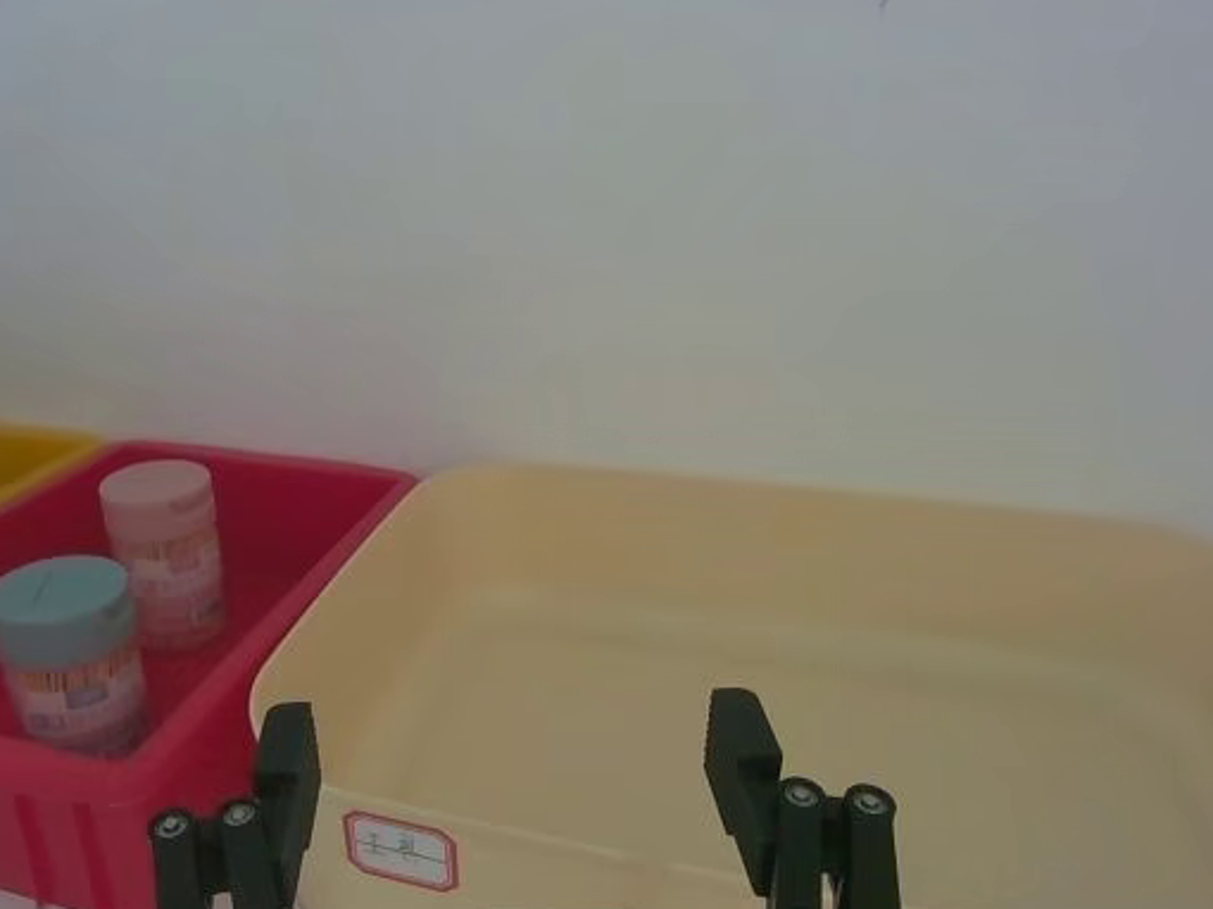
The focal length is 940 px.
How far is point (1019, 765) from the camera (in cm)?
37.2
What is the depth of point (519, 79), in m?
0.400
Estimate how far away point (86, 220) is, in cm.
48.1
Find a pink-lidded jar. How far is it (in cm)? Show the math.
Pixel: (155, 503)
Edge pixels: (151, 463), (182, 646)
Size in the image = sqrt((182 - 151)^2 + (646 - 463)^2) = 186 px
Physical size: about 8.7 cm
Depth = focal length * physical size / size in the image = 940 * 8.7 / 186 = 44.0 cm
